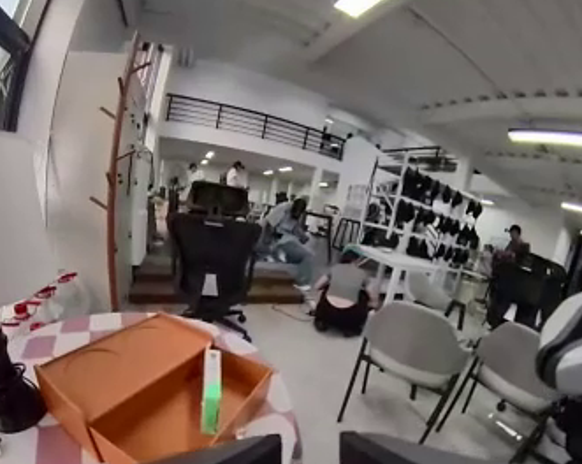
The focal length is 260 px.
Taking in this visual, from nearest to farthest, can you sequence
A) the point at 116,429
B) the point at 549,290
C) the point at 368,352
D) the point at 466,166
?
the point at 116,429
the point at 368,352
the point at 549,290
the point at 466,166

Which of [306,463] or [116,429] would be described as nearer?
[116,429]

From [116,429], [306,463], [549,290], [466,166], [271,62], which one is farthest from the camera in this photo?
[466,166]

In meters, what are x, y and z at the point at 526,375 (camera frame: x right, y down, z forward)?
(1.025, 0.552, 0.774)

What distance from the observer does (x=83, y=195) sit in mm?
1483

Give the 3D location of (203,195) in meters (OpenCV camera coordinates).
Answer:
(-0.467, -0.203, 1.437)

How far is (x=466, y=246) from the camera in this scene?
4.078m

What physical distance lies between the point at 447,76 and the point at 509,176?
329.8cm

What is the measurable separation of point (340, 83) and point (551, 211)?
15.922 feet

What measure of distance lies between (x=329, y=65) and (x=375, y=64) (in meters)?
0.583

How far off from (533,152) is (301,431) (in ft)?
16.853

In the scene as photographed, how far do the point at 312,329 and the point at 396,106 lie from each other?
134.84 inches

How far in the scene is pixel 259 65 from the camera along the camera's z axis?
330.1 centimetres

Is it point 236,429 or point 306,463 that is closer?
point 236,429

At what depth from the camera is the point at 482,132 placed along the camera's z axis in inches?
143.26

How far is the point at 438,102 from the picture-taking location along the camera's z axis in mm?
3407

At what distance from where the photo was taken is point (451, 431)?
1.089 m

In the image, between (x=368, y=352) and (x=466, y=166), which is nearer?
(x=368, y=352)

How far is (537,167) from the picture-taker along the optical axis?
375.1 cm

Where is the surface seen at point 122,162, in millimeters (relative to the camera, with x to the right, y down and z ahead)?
(-1149, -525, 1740)

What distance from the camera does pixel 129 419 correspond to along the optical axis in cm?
25.5

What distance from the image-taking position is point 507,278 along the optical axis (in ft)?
6.536

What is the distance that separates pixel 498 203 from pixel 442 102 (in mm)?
3026
